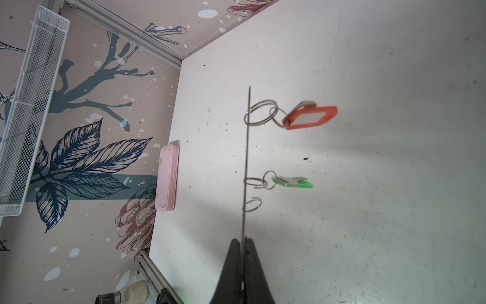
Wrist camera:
Tell me how to nudge the arm so it's aiming right at the red-orange tag key at (x=310, y=117). Answer in inches. A rough figure will do. right 5 inches / up 0 inches
How far is it, along the gripper's heading, from the fingertips to the green tag key at (x=291, y=183), in inches? A rough figure will do. about 7 inches
Would the gripper have to move left or right to meet the green tag key at (x=291, y=183)? right
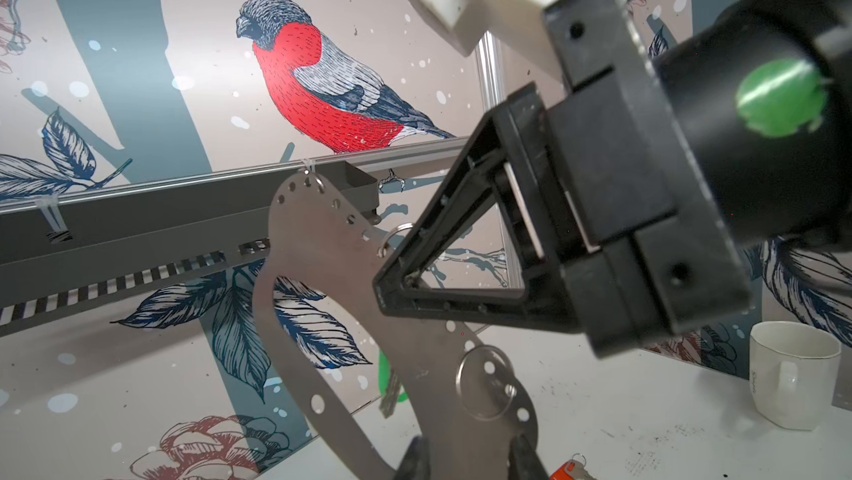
Tell me how to nudge the arm so it's aiming right at the red-tag key at (x=572, y=474). Answer in inches. A rough figure will do. right 6 inches / down 14 inches
How far is it, along the gripper's heading, from the fingertips to the red-tag key at (x=572, y=474), in inches? A rough figure will do. about 8 inches
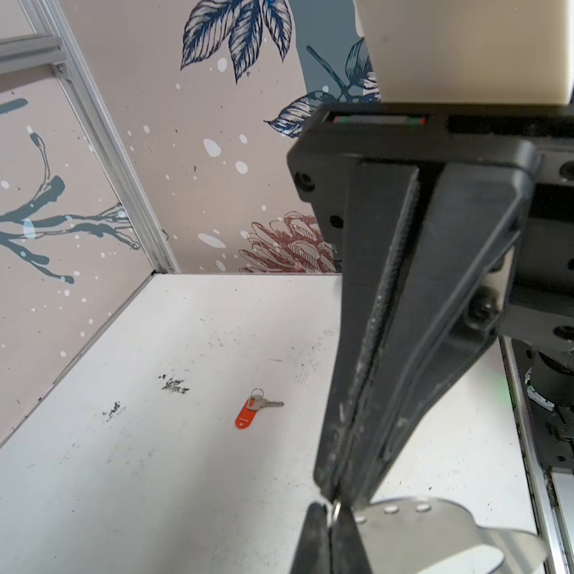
How far is it, along the gripper's heading, from the fingertips to the red-tag key at (x=252, y=409), in inches? A rough figure will do. about 13 inches
